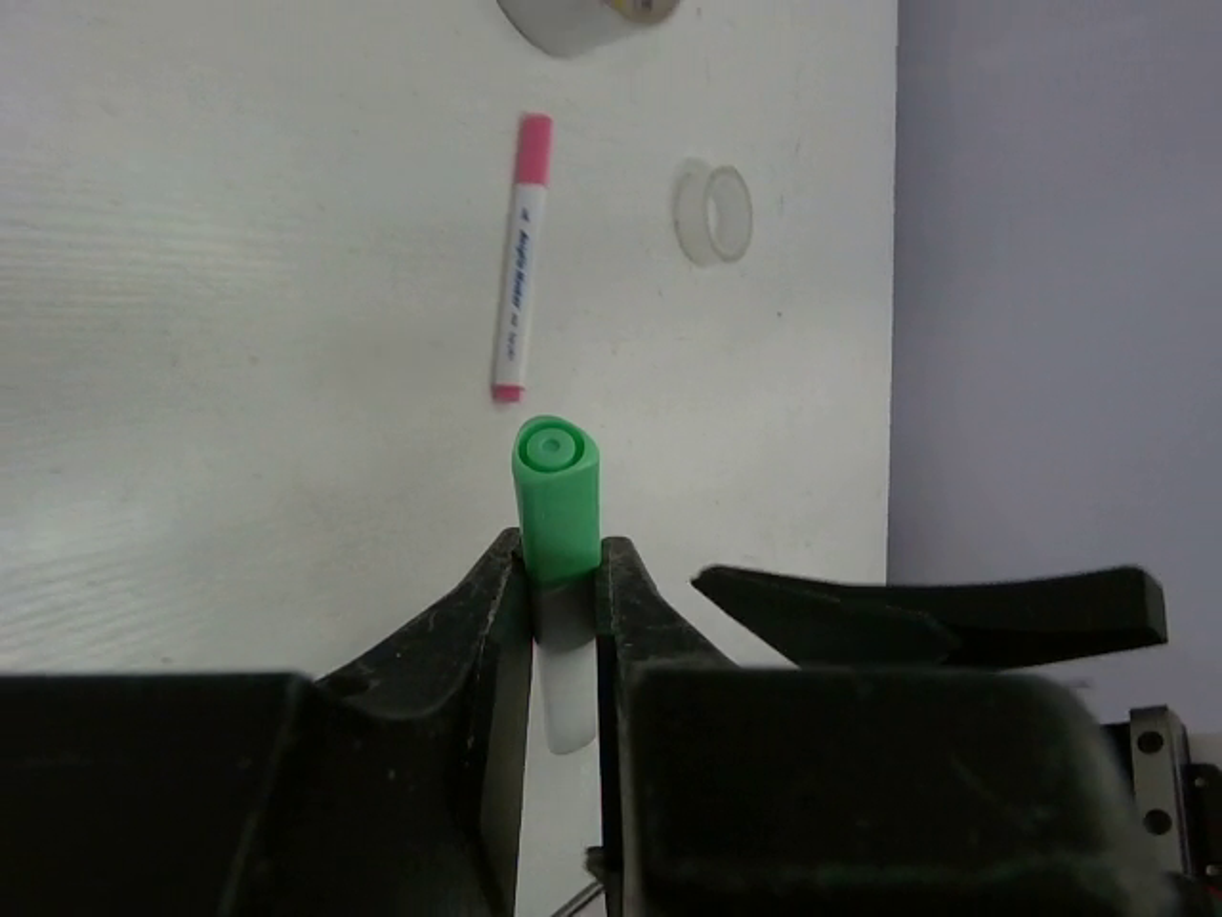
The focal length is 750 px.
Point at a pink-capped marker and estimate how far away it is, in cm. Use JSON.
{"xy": [531, 170], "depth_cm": 31.6}
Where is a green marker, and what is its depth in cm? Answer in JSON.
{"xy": [554, 453], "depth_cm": 10.3}
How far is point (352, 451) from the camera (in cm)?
27.7
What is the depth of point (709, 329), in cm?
43.4
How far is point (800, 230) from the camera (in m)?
0.500
